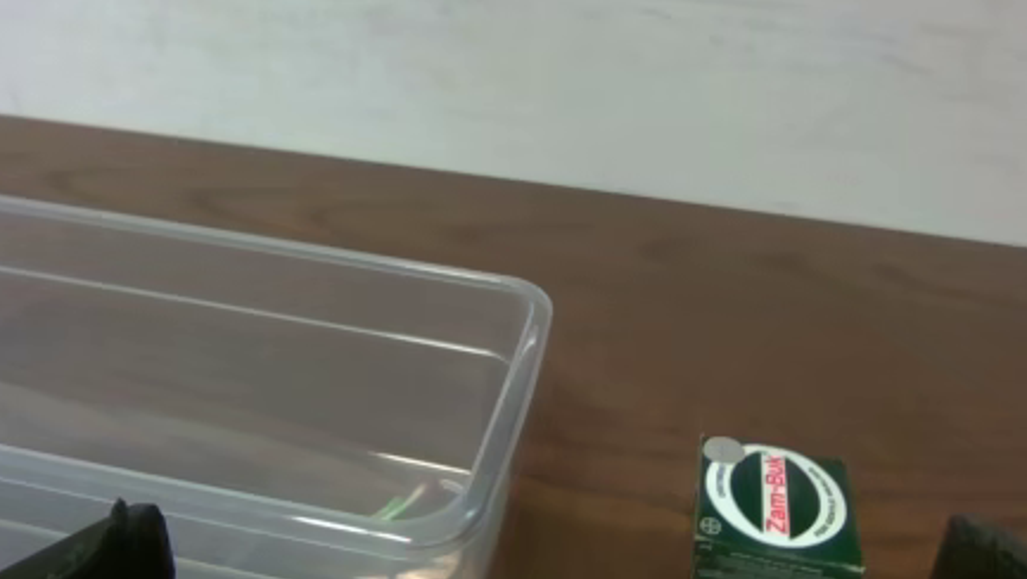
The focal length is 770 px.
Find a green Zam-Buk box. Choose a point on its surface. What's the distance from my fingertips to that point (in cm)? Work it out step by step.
Where the fingertips would meet: at (548, 574), depth ≈ 9.5 cm
Green Zam-Buk box: at (776, 530), depth ≈ 29.2 cm
Forward = object depth - fingertip depth = 29.2 - 9.5 = 19.7 cm
Right of the fingertips ≈ 8.6 cm
Down from the fingertips ≈ 5.6 cm
Straight-line distance = √(forward² + right² + down²) = √(19.7² + 8.6² + 5.6²) = 22.2 cm
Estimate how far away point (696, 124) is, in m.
0.577
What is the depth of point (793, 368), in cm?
43.1
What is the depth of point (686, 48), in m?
0.550
